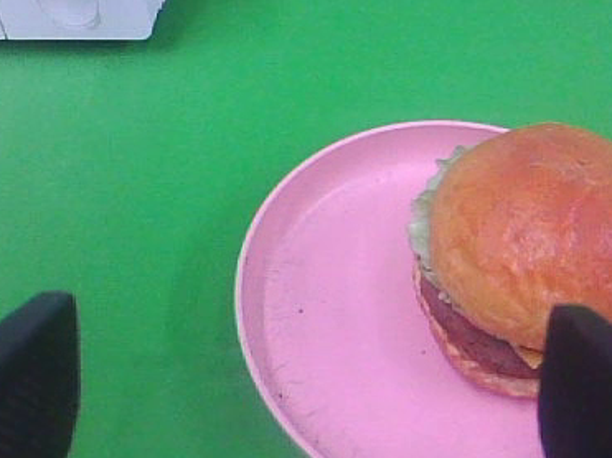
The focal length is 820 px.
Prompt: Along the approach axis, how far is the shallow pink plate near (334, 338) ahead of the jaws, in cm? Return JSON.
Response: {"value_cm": 22.5}

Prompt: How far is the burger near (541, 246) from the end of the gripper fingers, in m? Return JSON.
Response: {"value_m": 0.210}

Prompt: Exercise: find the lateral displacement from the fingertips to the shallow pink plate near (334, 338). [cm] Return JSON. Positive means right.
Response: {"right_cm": 1.2}

